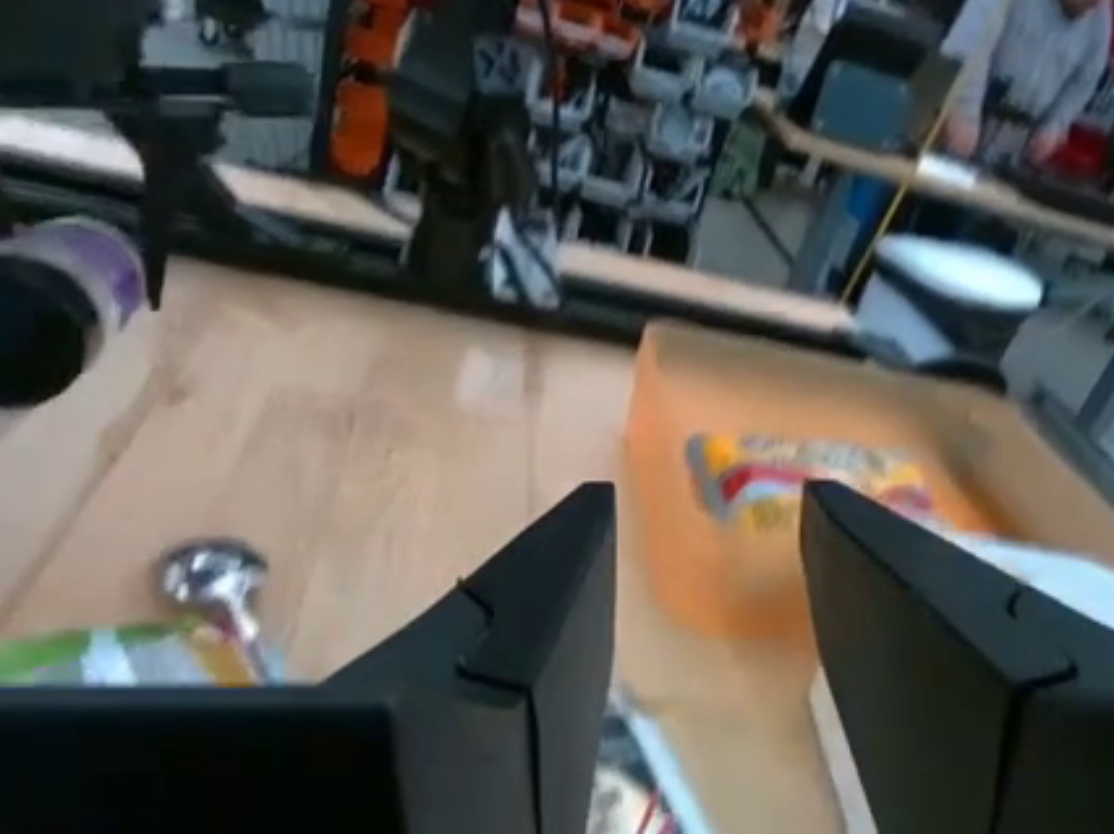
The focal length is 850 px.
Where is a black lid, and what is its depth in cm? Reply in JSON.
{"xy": [1, 320], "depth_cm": 24.6}
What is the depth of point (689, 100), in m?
2.091
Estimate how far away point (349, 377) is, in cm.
48.1
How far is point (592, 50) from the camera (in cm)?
207.9
